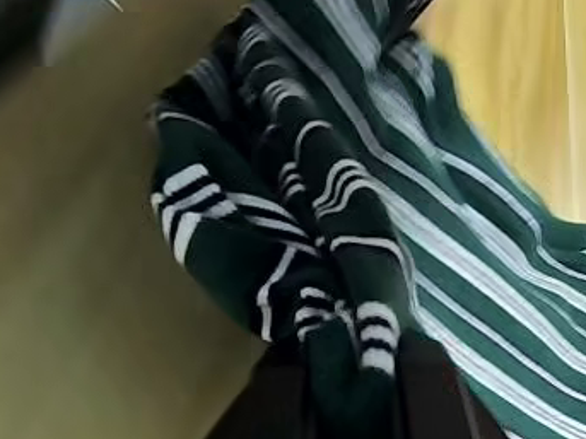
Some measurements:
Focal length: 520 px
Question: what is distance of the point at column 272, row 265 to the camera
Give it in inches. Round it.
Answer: About 4 inches

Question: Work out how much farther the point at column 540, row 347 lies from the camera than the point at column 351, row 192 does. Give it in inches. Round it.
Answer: About 4 inches

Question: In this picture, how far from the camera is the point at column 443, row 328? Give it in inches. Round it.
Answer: About 7 inches

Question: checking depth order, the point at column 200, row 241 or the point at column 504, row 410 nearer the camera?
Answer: The point at column 200, row 241

